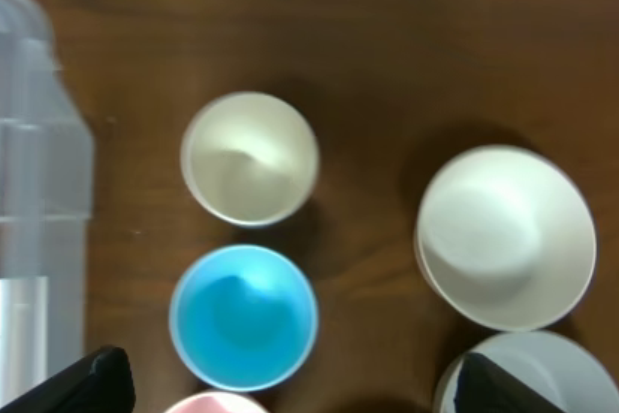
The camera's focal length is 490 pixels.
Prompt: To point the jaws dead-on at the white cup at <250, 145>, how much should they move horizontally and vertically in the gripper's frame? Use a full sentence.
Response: Aligning the claw with the white cup at <250, 145> in the gripper's frame takes 2.7 cm to the left and 2.6 cm down.

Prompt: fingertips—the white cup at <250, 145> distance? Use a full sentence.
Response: The Euclidean distance from the gripper fingertips to the white cup at <250, 145> is 25.1 cm.

